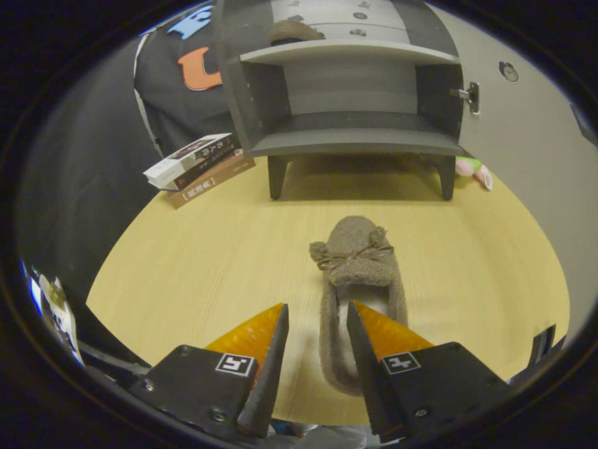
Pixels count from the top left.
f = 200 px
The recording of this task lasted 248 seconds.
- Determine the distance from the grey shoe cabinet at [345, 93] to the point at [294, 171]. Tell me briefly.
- 28.3 cm or so.
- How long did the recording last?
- 248 seconds
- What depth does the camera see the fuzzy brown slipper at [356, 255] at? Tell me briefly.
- Approximately 17.6 cm.
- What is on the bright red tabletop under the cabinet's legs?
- The tabletop is not red; it is a light yellowish wood colour.
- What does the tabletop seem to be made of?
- It seems to be made of light wood or a wood-look board.
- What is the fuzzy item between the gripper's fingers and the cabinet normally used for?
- Keeping a foot warm indoors
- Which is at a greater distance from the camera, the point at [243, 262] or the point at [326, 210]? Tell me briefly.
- The point at [326, 210] is deeper.
